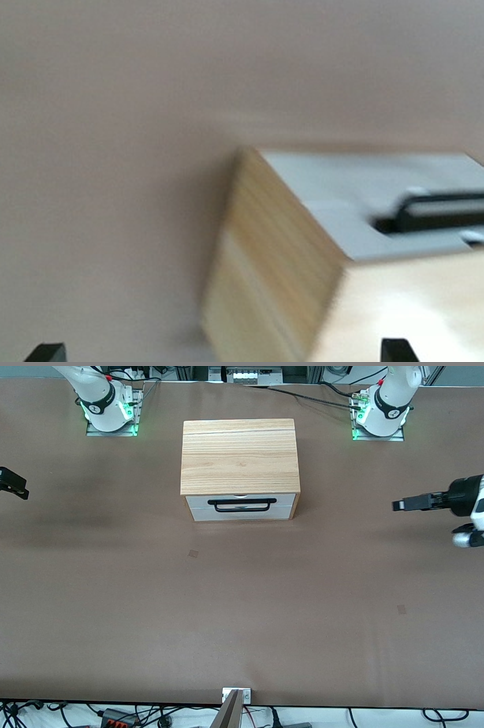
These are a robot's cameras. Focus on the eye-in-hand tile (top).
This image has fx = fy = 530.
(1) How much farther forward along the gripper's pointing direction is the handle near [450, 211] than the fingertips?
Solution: Only counting the approach direction, the handle near [450, 211] is forward of the fingertip plane by 35.4 centimetres.
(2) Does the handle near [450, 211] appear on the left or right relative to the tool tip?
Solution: The handle near [450, 211] lies to the gripper's right.
